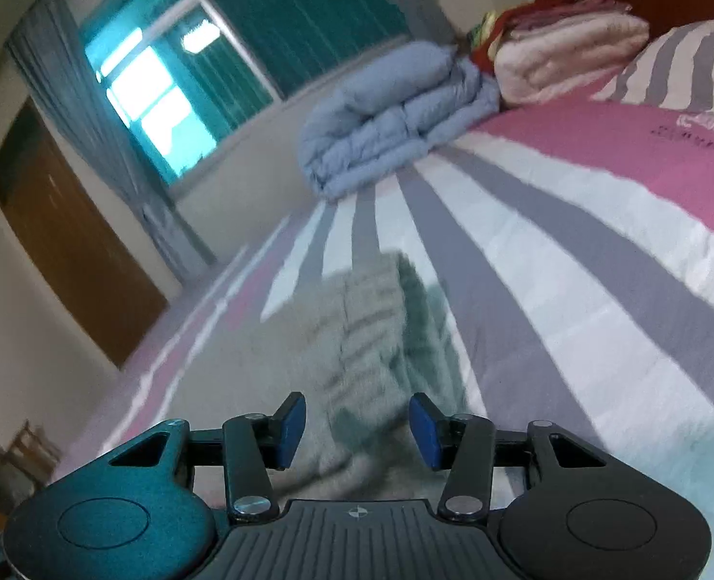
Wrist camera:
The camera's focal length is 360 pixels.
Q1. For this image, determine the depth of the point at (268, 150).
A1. Around 1.632 metres.

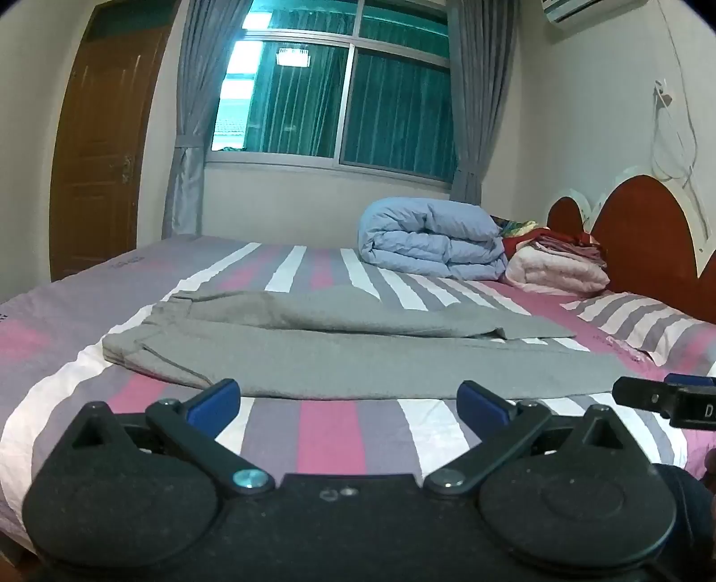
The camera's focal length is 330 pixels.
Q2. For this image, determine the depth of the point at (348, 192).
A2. Around 1.857 metres.

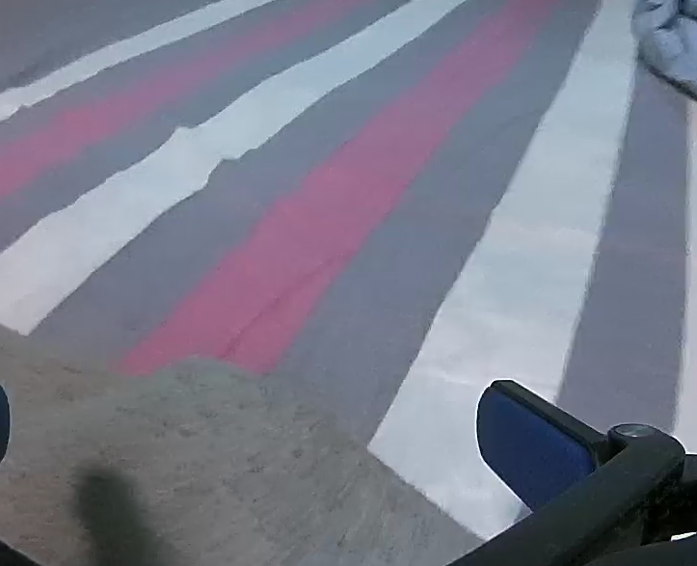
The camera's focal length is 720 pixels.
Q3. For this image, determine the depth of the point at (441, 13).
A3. Around 0.652 metres.

